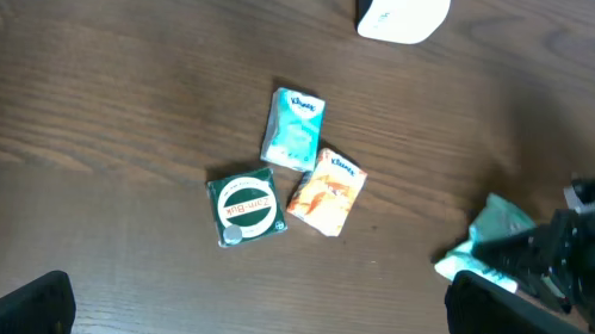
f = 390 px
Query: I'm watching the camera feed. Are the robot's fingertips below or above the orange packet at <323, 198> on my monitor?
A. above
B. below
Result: B.
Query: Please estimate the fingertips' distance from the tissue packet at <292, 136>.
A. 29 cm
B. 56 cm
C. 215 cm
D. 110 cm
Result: A.
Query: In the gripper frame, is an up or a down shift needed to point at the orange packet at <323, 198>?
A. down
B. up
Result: A.
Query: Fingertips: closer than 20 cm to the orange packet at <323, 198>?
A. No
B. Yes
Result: A.
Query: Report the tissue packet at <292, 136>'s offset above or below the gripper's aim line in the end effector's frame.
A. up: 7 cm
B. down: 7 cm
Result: B.
